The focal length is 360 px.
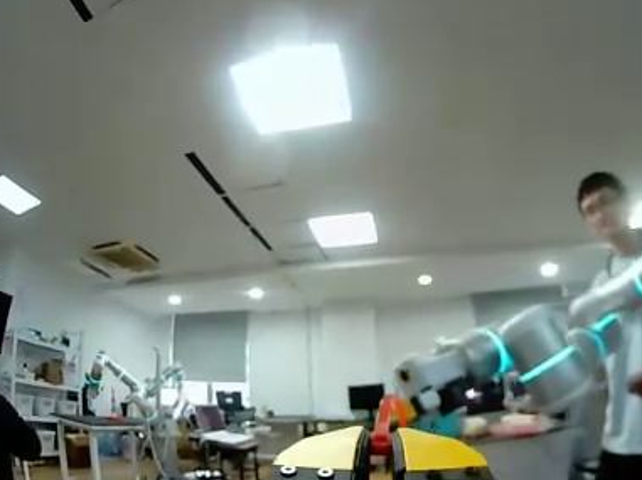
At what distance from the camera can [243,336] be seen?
5.650 m

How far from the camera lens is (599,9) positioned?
1.120 meters

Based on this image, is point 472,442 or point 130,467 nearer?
point 472,442

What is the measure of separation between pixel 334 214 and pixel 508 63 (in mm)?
1992

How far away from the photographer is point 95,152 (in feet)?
7.347

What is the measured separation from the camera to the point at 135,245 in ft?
11.846

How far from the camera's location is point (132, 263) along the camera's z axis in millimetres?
4049

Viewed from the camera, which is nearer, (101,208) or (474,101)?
(474,101)

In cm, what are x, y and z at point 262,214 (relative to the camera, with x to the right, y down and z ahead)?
(-53.3, -23.0, 319.0)

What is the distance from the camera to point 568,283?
4619 millimetres

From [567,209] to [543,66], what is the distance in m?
2.020

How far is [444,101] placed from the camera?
197.5cm

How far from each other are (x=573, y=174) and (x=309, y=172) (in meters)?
2.225

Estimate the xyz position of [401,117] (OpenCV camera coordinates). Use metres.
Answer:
(0.482, -0.786, 2.125)

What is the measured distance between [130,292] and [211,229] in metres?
2.379

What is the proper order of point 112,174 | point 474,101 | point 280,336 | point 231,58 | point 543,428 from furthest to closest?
point 280,336
point 112,174
point 474,101
point 231,58
point 543,428

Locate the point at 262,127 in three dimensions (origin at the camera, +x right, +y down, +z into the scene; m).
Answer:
(-0.376, -0.688, 2.098)

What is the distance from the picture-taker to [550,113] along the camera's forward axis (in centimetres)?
191.3

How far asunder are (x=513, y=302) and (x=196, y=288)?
15.149 ft

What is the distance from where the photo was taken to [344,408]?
4.749 metres

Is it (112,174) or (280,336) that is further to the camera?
(280,336)

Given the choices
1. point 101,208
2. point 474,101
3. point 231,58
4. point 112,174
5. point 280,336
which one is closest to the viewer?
point 231,58

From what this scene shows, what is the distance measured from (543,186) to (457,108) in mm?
1338
